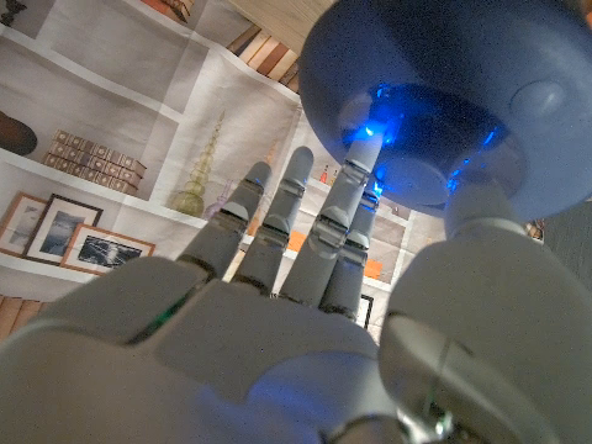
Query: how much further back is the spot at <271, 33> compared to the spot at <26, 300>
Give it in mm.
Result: 111
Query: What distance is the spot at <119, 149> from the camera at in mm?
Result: 529
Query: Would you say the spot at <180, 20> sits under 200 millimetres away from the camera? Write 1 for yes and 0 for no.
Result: 0
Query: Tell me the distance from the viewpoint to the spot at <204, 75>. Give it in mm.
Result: 572
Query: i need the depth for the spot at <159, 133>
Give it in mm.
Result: 550
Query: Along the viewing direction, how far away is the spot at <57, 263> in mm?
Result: 503
